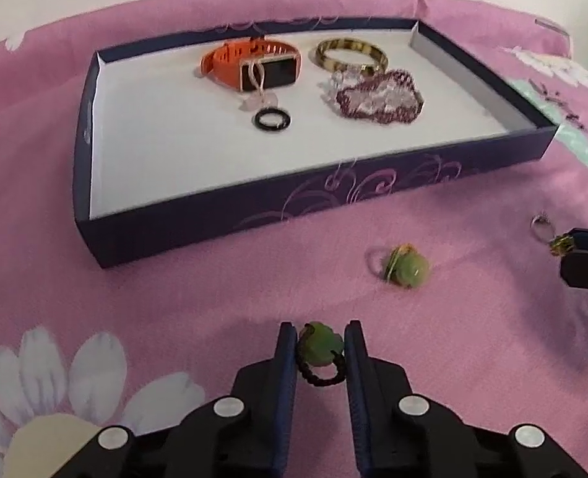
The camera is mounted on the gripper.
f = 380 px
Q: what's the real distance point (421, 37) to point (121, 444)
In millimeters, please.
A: Approximately 382 mm.
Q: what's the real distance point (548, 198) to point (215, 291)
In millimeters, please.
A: Approximately 211 mm.
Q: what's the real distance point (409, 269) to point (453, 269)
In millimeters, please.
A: Approximately 28 mm.
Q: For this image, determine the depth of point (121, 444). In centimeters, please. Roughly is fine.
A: Roughly 7 cm.
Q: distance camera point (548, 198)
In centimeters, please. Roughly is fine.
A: 21 cm or so.
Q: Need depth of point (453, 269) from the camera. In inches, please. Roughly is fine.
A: Roughly 7 in.
